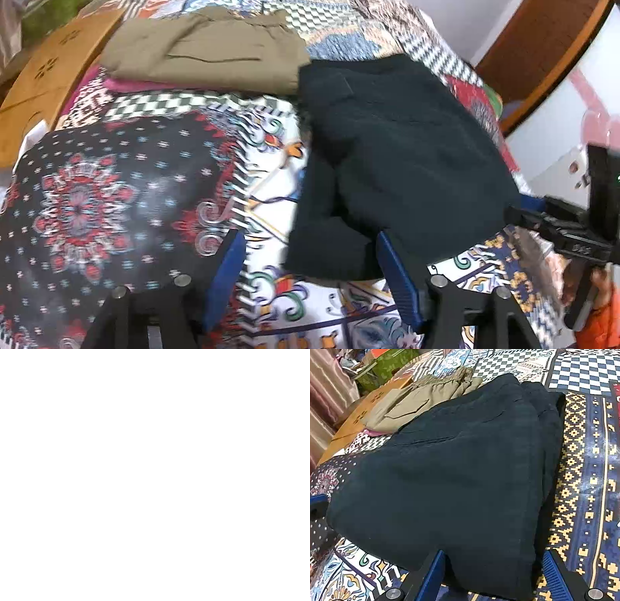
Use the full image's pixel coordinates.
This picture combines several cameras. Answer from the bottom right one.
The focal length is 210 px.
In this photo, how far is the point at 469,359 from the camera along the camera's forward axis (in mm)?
542

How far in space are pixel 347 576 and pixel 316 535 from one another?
0.246 meters

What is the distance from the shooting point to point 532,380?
0.873 ft

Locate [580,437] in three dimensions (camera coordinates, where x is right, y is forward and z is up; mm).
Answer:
(117, 188, 43)

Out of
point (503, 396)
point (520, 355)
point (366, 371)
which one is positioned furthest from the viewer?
point (366, 371)

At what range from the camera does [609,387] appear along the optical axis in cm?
21.2

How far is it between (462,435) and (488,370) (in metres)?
0.393

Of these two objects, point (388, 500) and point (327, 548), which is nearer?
point (388, 500)

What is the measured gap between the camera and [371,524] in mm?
153

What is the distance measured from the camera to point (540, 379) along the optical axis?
0.847ft

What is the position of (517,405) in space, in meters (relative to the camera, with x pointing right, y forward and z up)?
(0.045, 0.176, 0.064)

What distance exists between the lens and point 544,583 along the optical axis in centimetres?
11.0

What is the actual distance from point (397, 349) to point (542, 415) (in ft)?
5.722

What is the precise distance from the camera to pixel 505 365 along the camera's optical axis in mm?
452

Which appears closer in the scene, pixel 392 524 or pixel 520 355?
pixel 392 524

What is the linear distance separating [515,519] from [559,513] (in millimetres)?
67

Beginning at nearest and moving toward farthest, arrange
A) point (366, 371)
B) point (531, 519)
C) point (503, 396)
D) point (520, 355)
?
point (531, 519)
point (503, 396)
point (520, 355)
point (366, 371)

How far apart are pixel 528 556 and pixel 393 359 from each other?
176.3 cm

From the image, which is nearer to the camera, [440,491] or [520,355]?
[440,491]

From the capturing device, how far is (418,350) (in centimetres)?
161.1

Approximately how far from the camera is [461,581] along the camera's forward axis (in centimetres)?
11.4

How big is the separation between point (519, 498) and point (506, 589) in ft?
0.180

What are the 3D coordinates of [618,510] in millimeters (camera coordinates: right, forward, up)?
(129, 138, -26)
